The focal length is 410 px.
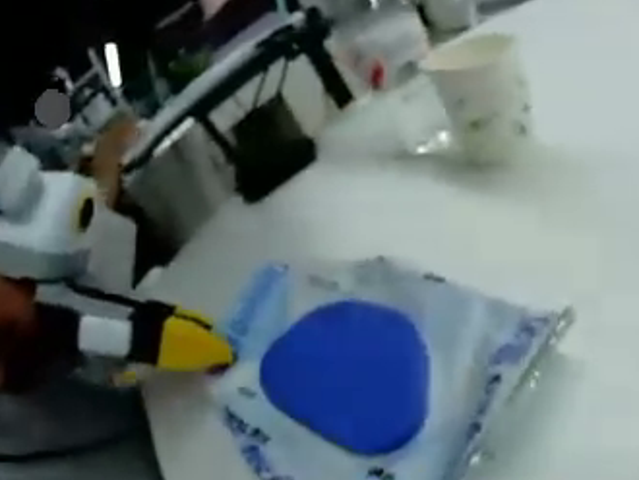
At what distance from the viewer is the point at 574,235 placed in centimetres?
18.0

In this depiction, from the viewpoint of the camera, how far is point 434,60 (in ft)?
0.86

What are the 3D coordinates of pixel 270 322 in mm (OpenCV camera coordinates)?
(-32, 50, 254)

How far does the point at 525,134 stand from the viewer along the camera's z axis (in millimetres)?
245

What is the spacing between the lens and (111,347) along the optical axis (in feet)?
0.69

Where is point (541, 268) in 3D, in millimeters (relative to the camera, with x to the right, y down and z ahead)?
(106, 11, 178)

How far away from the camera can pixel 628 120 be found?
224 millimetres

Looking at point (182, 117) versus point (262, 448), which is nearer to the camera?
point (262, 448)

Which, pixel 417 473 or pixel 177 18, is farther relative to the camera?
pixel 177 18

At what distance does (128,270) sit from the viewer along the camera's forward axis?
28.9cm

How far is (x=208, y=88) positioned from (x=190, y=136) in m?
1.14

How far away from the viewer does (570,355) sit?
13.6cm

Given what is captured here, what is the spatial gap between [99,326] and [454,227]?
8.50 inches

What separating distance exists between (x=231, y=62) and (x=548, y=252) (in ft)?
1.31

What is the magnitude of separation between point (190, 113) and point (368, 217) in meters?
0.25

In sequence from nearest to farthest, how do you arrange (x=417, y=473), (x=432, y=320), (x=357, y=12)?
(x=417, y=473) < (x=432, y=320) < (x=357, y=12)

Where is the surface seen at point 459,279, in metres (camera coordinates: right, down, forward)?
(0.072, 0.020, 0.203)

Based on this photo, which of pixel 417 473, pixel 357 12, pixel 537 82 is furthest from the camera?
pixel 537 82

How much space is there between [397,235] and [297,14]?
1.103 ft

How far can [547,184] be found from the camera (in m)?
0.22

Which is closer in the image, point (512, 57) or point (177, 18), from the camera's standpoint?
point (512, 57)

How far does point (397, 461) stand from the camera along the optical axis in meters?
0.15

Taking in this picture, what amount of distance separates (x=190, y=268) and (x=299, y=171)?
0.16 metres
